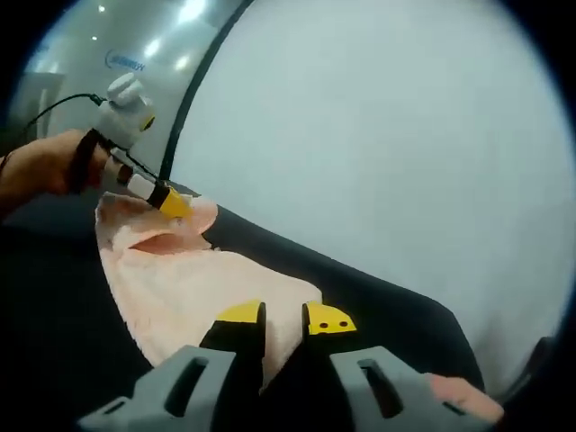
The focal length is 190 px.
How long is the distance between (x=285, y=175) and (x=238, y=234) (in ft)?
0.691

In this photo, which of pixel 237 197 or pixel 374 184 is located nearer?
pixel 374 184

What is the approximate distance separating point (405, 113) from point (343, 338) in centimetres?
48.8

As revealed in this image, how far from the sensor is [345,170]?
1.419 feet

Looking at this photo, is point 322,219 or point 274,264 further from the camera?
point 322,219

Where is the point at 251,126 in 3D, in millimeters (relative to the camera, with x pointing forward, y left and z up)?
(580, 119, 298)

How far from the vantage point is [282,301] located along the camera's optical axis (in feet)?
0.490

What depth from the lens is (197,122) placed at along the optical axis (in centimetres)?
74.7

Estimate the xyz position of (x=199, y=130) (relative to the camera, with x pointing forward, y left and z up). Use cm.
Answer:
(73.2, 39.5, 38.1)

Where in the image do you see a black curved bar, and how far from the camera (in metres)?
(193,90), 0.778 metres

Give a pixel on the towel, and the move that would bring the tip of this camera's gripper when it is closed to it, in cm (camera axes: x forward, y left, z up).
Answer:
[193,283], offset (1.9, 9.4, -0.5)

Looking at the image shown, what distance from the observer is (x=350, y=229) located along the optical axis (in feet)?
1.400

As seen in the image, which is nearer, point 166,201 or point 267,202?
point 166,201

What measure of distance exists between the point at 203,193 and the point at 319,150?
478mm

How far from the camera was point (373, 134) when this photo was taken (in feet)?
1.295

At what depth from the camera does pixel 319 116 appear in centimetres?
46.2

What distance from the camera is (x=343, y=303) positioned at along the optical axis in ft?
0.799

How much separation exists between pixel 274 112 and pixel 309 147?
0.604 feet

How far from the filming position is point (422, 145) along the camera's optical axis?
33.4 cm
